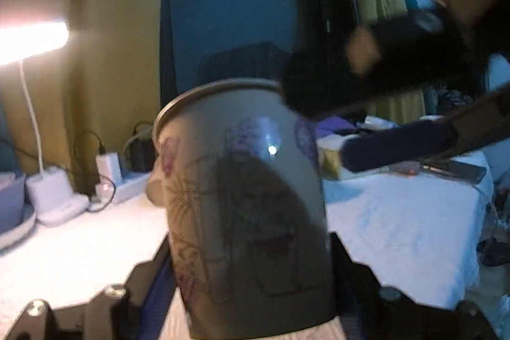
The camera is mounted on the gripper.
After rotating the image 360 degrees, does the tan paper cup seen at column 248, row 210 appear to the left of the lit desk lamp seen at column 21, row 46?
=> no
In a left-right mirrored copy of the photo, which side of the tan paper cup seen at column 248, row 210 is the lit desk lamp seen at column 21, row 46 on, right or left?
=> right
